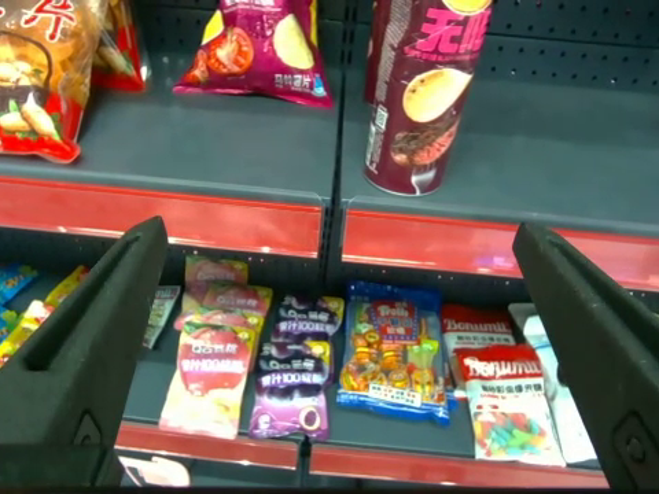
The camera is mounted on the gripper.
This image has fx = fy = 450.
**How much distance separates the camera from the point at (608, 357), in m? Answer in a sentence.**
The point at (608, 357) has a depth from the camera of 0.090 m.

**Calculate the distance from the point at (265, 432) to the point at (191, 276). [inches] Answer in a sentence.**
The actual distance between the point at (265, 432) and the point at (191, 276) is close to 12.4 in.

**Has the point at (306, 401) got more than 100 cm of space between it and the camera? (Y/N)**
N.

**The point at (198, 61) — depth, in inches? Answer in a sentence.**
The distance from the camera to the point at (198, 61) is 17.9 in.

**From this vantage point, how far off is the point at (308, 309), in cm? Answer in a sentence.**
The point at (308, 309) is at a depth of 74.9 cm.

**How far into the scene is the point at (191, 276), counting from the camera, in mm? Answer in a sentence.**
Relative to the camera, the point at (191, 276) sits at a depth of 781 mm.

